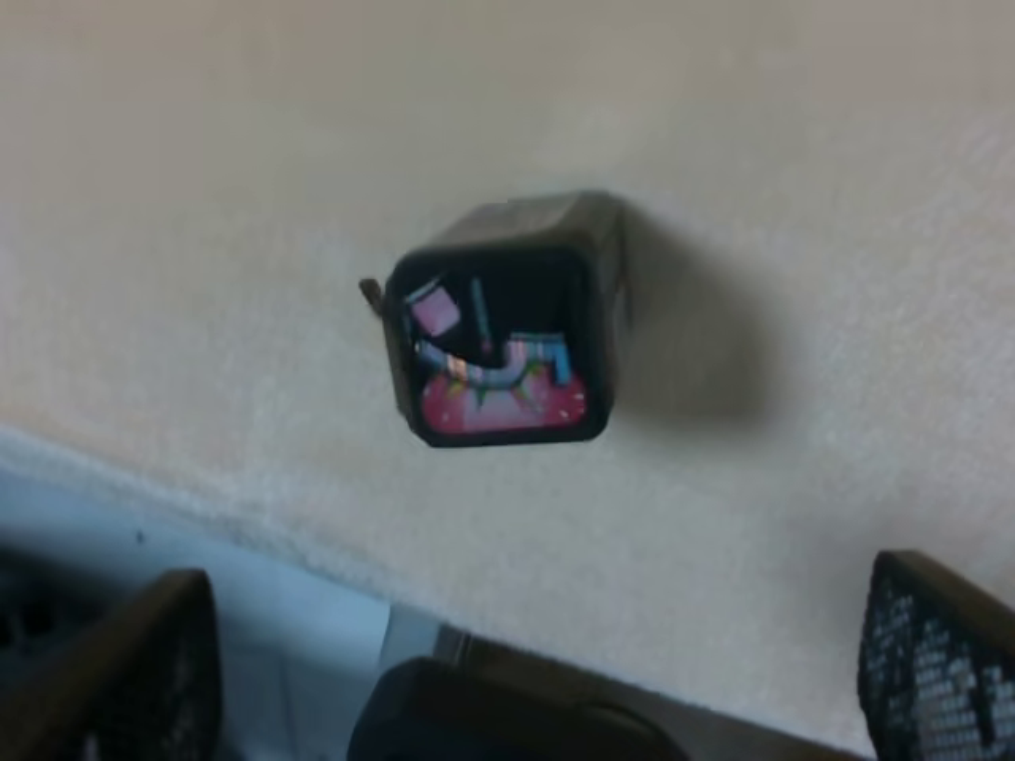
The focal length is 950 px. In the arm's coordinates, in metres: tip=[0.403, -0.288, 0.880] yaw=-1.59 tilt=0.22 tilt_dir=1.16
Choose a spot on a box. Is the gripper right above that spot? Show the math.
Box: at (505, 340)
Going straight down, the gripper lands at: (601, 427)
Gap right in the image ≈ -0.019 m
Gap up in the image ≈ 0.018 m
Image right, in the arm's axes = (cos(yaw), sin(yaw)) = (cos(-1.59), sin(-1.59)) = (-0.019, -1.000)
Image up, in the arm's axes = (-sin(yaw), cos(yaw)) = (1.000, -0.019)
Move = gap right × image right + gap up × image up = -0.019 × (-0.019, -1.000) + 0.018 × (1.000, -0.019) = (0.018, 0.019) m
Goal = tip + move = (0.403, -0.288) + (0.018, 0.019) = (0.421, -0.269) m
Length of the move = √(0.018² + 0.019²) = 0.026 m
Lined up (within 0.02 m)? 0.026 ≥ 0.02, so no
